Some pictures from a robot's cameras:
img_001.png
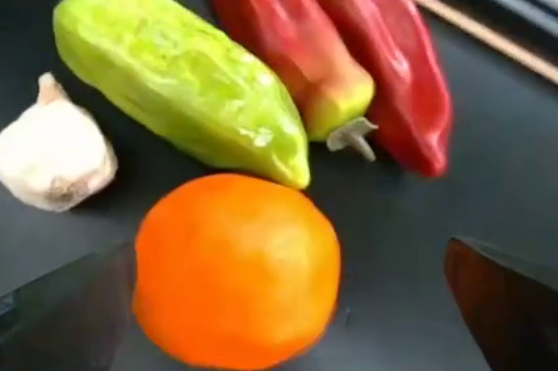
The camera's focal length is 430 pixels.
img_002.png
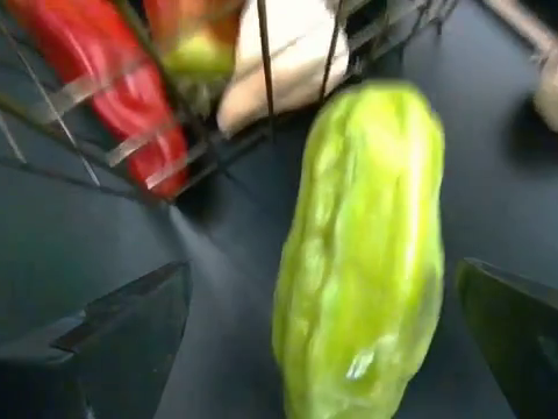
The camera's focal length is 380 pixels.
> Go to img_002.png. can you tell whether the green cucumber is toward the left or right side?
right
